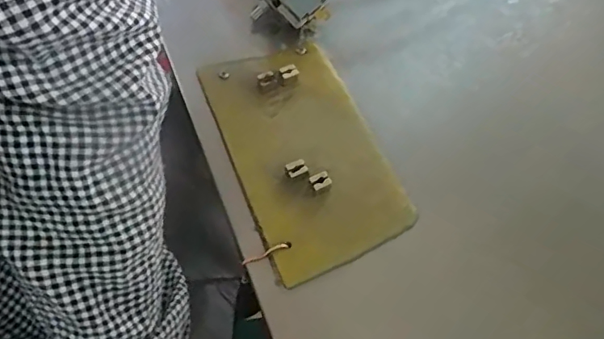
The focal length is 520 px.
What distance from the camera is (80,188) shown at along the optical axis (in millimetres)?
224

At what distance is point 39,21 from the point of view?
0.187 metres

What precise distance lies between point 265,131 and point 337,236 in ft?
0.296

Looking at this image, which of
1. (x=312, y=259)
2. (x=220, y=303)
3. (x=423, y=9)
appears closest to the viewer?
(x=312, y=259)

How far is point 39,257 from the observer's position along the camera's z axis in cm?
23.6

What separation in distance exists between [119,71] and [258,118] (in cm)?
14.7

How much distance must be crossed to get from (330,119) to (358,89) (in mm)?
44

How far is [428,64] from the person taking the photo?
403 millimetres

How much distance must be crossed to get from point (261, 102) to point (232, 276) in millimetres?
246

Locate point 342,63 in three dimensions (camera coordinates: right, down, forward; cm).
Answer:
(3.1, -8.2, 39.8)

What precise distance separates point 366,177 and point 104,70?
17.7 cm

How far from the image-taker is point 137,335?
268mm

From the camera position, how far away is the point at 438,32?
16.55 inches

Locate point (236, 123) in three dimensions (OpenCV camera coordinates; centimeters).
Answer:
(-4.5, -3.2, 35.9)

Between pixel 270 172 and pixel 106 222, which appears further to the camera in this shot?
pixel 270 172

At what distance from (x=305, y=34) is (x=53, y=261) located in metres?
0.255

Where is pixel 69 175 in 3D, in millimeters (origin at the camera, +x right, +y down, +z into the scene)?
(-98, 3, 220)

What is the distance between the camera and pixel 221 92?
0.372 m

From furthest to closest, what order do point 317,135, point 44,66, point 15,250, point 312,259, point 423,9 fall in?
point 423,9 → point 317,135 → point 312,259 → point 15,250 → point 44,66

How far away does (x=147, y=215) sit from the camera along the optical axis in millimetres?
252

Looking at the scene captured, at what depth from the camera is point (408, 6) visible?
435 mm

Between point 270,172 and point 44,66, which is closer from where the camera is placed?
point 44,66

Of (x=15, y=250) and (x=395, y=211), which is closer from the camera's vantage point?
(x=15, y=250)
